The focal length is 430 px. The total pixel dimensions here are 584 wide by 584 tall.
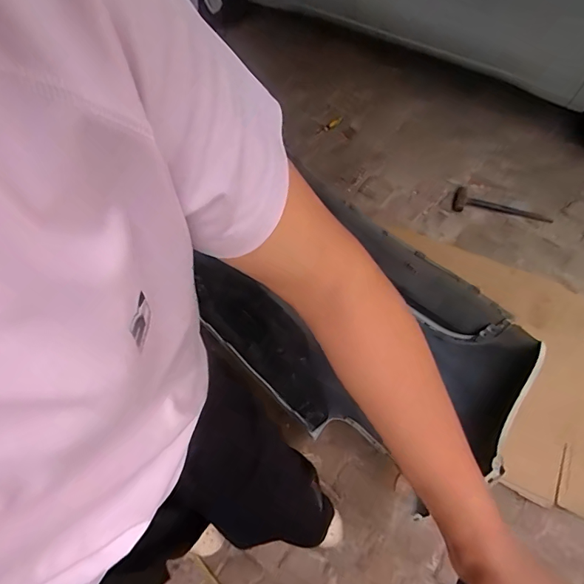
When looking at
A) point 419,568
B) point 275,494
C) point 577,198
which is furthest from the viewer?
point 577,198

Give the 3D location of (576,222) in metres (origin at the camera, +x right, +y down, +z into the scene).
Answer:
(0.991, -0.240, 1.490)

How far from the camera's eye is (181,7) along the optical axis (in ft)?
0.570

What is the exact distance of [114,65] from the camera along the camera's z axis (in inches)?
5.54

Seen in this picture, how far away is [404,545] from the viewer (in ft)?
3.712

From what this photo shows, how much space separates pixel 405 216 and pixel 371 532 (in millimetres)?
1061

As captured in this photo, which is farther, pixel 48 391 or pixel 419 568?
pixel 419 568

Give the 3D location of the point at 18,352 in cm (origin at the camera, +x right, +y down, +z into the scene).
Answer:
(-9.9, 2.2, 15.5)

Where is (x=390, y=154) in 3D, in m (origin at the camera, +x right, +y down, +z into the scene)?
(0.436, -0.610, 1.895)

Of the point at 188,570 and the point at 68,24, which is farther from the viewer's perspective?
the point at 188,570

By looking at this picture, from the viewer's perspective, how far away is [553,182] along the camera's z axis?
60.32 inches

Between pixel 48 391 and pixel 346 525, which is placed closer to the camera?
pixel 48 391

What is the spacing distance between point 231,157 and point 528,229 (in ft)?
5.163

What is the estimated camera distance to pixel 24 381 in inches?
6.32

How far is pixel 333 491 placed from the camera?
4.056ft

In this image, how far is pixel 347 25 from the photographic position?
5.641ft

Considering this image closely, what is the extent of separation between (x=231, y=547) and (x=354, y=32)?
1864 mm

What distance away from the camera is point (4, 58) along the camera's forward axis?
123mm

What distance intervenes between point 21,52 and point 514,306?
1568mm

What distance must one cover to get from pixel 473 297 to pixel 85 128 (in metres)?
1.192

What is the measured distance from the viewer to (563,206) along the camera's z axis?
1.520 m

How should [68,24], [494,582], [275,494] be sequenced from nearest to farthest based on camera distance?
[68,24] → [494,582] → [275,494]

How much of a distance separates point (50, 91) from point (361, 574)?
127.2cm
